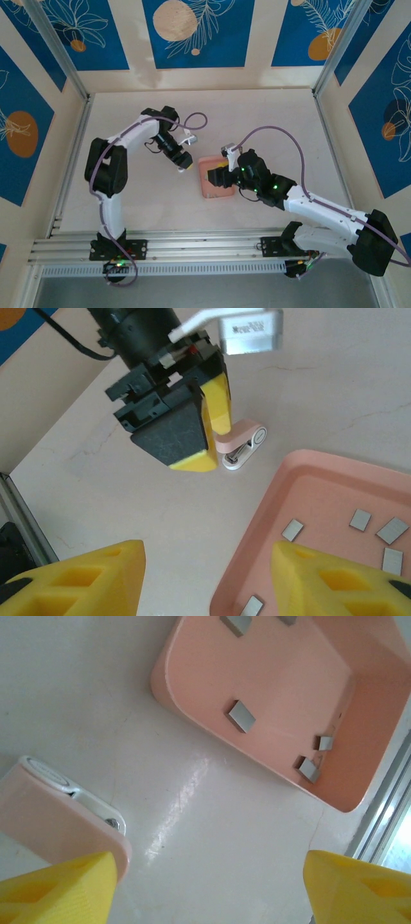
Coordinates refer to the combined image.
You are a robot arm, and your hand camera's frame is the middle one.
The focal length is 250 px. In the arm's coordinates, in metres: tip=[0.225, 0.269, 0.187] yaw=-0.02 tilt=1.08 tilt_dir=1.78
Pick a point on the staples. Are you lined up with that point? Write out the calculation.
Staples: at (292, 530)
Where the gripper would land if lowered vertically: (282, 593)
Gap right in the picture ~ 0.019 m
Gap up in the picture ~ 0.054 m
Picture right, in the arm's axes = (cos(yaw), sin(yaw)) = (cos(-0.02), sin(-0.02)) = (1.000, -0.020)
Picture up, in the arm's axes = (-sin(yaw), cos(yaw)) = (0.020, 1.000)
Move = gap right * picture right + gap up * picture up = 0.019 * (1.000, -0.020) + 0.054 * (0.020, 1.000) = (0.020, 0.054) m
New position = tip + move = (0.225, 0.269) + (0.020, 0.054) = (0.245, 0.323) m
Distance to move = sqrt(0.020**2 + 0.054**2) = 0.058 m
Lined up (within 0.02 m)? 0.058 >= 0.02, so no
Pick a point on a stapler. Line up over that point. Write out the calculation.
Stapler: at (242, 444)
Where the gripper would land if lowered vertically: (282, 593)
Gap right in the picture ~ -0.020 m
Gap up in the picture ~ 0.161 m
Picture right, in the arm's axes = (cos(yaw), sin(yaw)) = (cos(-0.02), sin(-0.02)) = (1.000, -0.020)
Picture up, in the arm's axes = (-sin(yaw), cos(yaw)) = (0.020, 1.000)
Move = gap right * picture right + gap up * picture up = -0.020 * (1.000, -0.020) + 0.161 * (0.020, 1.000) = (-0.017, 0.161) m
New position = tip + move = (0.225, 0.269) + (-0.017, 0.161) = (0.208, 0.430) m
Distance to move = sqrt((-0.017)**2 + 0.161**2) = 0.162 m
Already lined up (within 0.02 m)? 0.162 >= 0.02, so no
